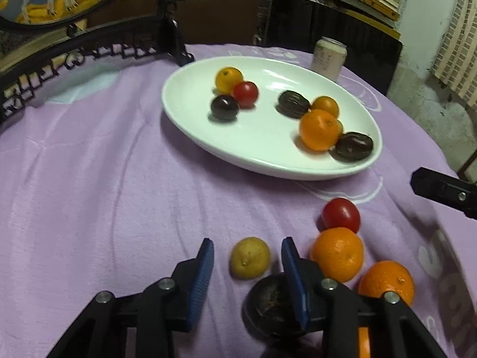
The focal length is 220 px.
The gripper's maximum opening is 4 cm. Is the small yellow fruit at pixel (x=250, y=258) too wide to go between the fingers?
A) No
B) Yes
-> A)
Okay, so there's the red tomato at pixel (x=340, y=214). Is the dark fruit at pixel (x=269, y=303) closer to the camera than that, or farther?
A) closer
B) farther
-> A)
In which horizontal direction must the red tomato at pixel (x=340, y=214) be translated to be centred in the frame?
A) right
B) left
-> B)
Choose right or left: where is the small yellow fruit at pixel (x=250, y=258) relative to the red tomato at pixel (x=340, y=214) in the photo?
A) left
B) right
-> A)
